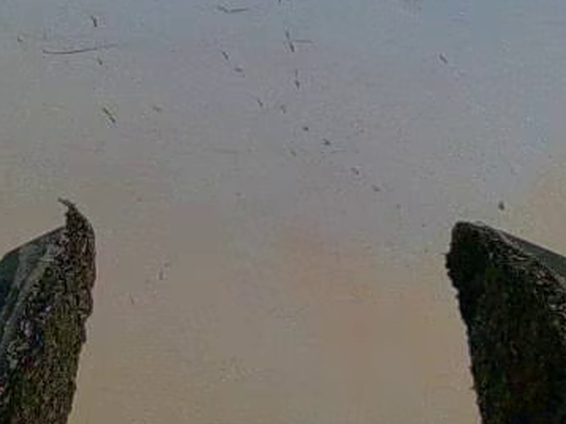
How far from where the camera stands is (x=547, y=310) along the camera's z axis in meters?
0.088

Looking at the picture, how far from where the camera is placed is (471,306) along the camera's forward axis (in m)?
0.112

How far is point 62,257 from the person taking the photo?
0.309 ft

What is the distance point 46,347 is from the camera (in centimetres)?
8.6

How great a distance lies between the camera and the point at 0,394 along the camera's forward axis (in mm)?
71

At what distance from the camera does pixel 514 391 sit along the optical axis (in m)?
0.096

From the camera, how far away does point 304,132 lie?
0.193m

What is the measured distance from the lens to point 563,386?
0.277 feet

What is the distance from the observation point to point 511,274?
0.319ft
